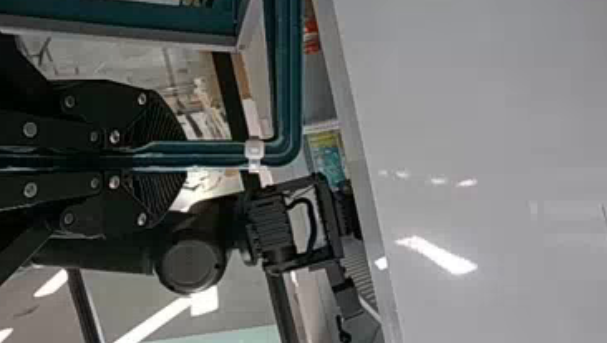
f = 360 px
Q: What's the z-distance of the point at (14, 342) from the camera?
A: 0.869 metres
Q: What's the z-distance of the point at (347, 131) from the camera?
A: 0.316 metres
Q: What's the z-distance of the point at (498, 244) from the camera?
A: 0.343 metres
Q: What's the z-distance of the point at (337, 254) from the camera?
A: 0.419 metres
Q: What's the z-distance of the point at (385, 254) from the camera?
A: 0.322 metres
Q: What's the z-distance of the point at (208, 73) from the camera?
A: 0.805 metres
